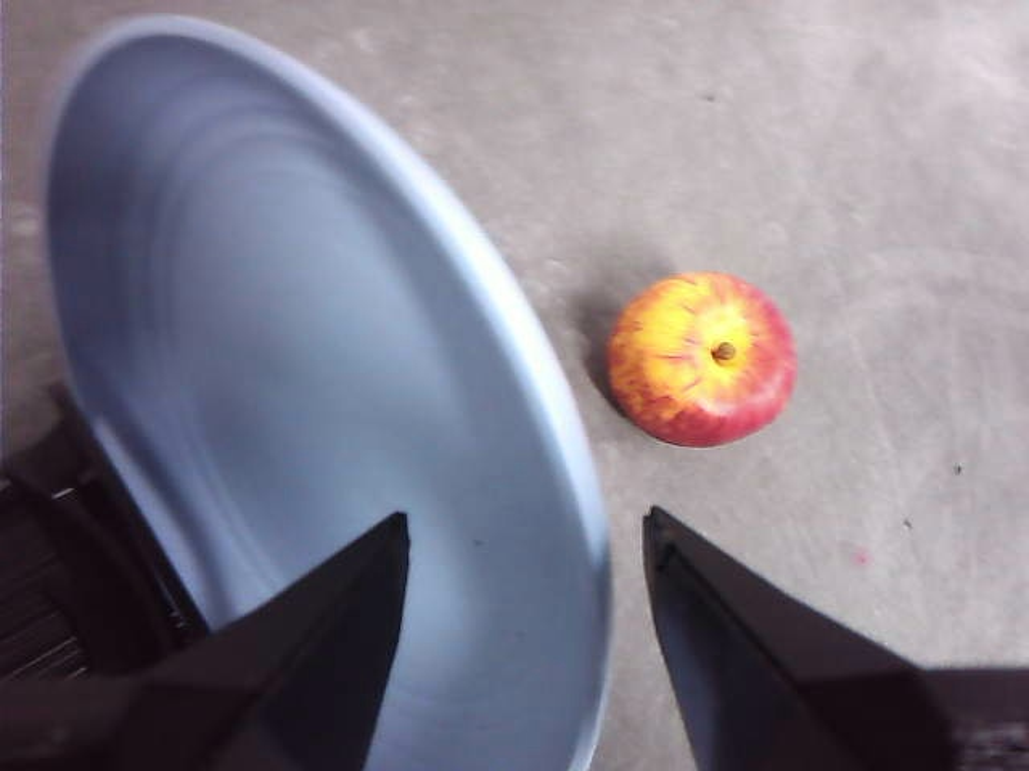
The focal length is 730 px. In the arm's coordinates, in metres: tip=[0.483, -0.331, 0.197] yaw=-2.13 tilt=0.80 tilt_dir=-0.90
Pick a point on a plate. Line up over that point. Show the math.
Plate: pixel (309, 354)
Spot straight below the gripper: (469, 591)
Offset right in the picture ≈ -0.040 m
Offset up in the picture ≈ 0.056 m
Picture right, in the arm's axes = (cos(yaw), sin(yaw)) = (cos(-2.13), sin(-2.13)) = (-0.531, -0.848)
Picture up, in the arm's axes = (-sin(yaw), cos(yaw)) = (0.848, -0.531)
Move = offset right × picture right + offset up × picture up = -0.040 × (-0.531, -0.848) + 0.056 × (0.848, -0.531) = (0.069, 0.004) m
New position = tip + move = (0.483, -0.331) + (0.069, 0.004) = (0.552, -0.327) m
Length of the move = √(0.069² + 0.004²) = 0.069 m
Lined up before moving (within 0.02 m)? 0.069 ≥ 0.02, so no
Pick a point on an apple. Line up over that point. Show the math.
Apple: pixel (701, 360)
Spot straight below the gripper: (469, 591)
Offset right in the picture ≈ 0.107 m
Offset up in the picture ≈ 0.098 m
Picture right, in the arm's axes = (cos(yaw), sin(yaw)) = (cos(-2.13), sin(-2.13)) = (-0.531, -0.848)
Picture up, in the arm's axes = (-sin(yaw), cos(yaw)) = (0.848, -0.531)
Move = offset right × picture right + offset up × picture up = 0.107 × (-0.531, -0.848) + 0.098 × (0.848, -0.531) = (0.026, -0.143) m
New position = tip + move = (0.483, -0.331) + (0.026, -0.143) = (0.509, -0.474) m
Length of the move = √(0.026² + (-0.143)²) = 0.145 m
Lined up before moving (within 0.02 m)? 0.145 ≥ 0.02, so no
